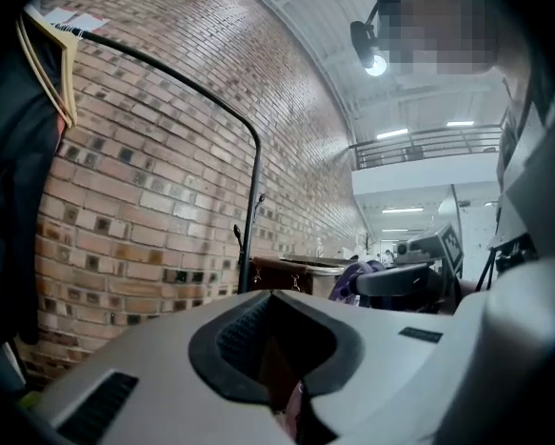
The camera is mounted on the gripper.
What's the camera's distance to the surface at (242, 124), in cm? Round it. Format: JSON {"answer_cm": 70}
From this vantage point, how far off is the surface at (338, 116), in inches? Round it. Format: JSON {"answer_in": 115}
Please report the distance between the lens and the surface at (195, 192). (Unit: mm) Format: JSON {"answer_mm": 519}
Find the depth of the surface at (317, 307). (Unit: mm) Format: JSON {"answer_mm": 81}
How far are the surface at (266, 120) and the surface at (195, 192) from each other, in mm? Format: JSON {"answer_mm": 726}
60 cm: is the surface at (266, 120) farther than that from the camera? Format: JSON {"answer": true}
